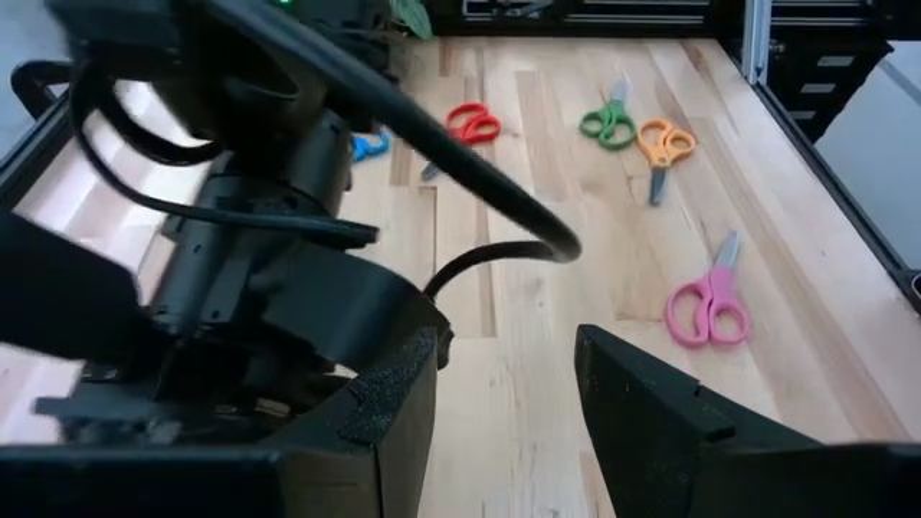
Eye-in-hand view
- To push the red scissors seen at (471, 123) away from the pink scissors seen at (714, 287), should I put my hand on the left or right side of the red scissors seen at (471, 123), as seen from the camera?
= right
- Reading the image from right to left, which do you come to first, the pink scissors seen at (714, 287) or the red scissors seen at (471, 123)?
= the pink scissors
